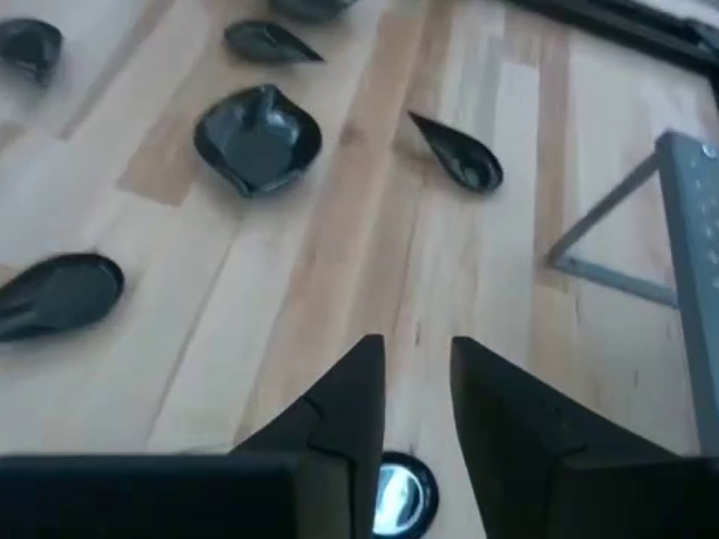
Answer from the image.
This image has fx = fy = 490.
Prompt: Where along the depth axis is the spot at pixel (391, 232), counting from the camera?
Response: It's roughly 36.7 cm from the lens.

Prompt: Could you work out the distance between the spot at pixel (493, 449) and the spot at pixel (604, 84)?
Response: Straight line: 56.9 cm.

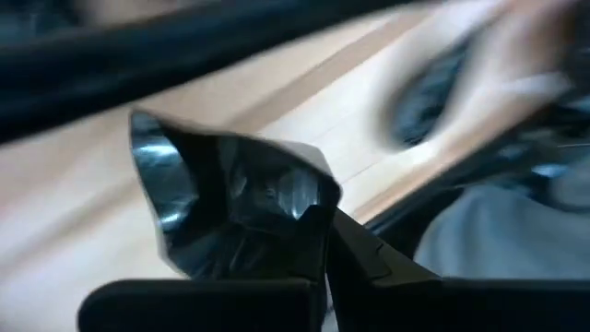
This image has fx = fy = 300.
Prompt: Where along the depth axis is the spot at pixel (352, 69), counting from the camera?
Response: It's roughly 18.3 cm from the lens.

Prompt: Could you work out the distance between the spot at pixel (46, 125) and the spot at pixel (158, 311)?
Response: Straight line: 14.5 cm.

